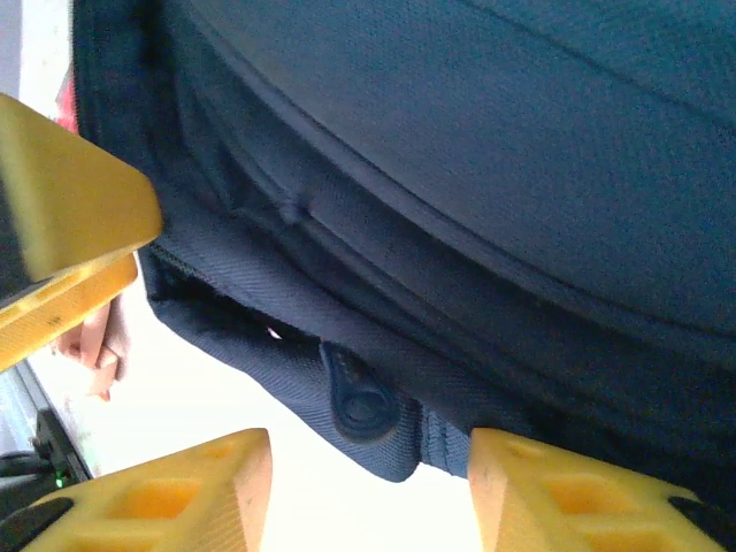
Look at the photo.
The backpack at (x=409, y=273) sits thirty-eight millimetres from the gripper's fingertips.
